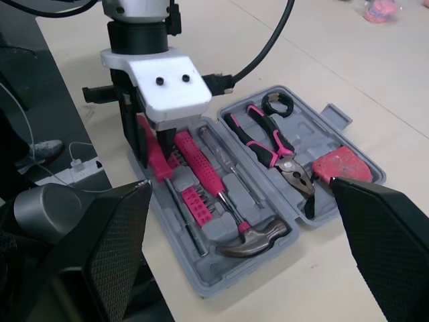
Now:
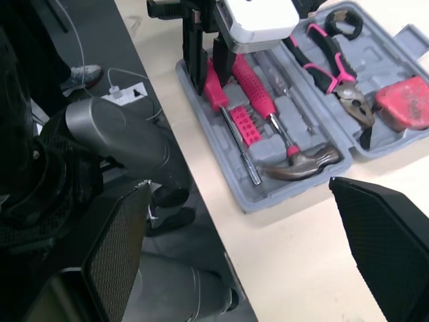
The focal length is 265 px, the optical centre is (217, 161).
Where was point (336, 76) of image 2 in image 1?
[276, 151]
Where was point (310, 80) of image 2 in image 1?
[253, 157]
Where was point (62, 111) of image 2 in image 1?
[11, 201]
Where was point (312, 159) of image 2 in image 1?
[262, 234]
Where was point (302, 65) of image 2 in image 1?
[245, 143]
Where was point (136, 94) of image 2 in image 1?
[99, 166]
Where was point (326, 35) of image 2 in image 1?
[263, 115]
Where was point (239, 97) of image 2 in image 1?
[189, 179]
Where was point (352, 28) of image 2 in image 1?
[285, 107]
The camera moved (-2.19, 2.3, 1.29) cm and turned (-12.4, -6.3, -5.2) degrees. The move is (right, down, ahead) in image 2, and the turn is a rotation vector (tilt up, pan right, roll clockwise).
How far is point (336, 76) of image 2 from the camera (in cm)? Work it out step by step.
Match in image 1: (276, 151)
Lens distortion: small
Corrected for the turn = (276, 151) rotated by (12.4, 6.3, 5.2) degrees = (313, 98)
Parallax in x = 313 - 336 = -23 px
Pixels from centre = 313 - 217 = 96 px
Depth = (focal length * move right - pixels from centre * move ahead) / parallax = (265 * (-2.19) - 96 * 1.29) / (-23) = (-580.35 - 123.84) / (-23) = -704.19 / (-23) = 30.6 cm
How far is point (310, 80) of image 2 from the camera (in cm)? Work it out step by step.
Match in image 1: (253, 157)
Lens distortion: small
Corrected for the turn = (253, 157) rotated by (12.4, 6.3, 5.2) degrees = (288, 103)
Parallax in y = 103 - 80 = 23 px
Pixels from centre = 103 - 161 = -58 px
Depth = (focal length * move down - pixels from centre * move ahead) / parallax = (265 * 2.3 - (-58) * 1.29) / 23 = (609.5 - (-74.82)) / 23 = 684.32 / 23 = 29.8 cm
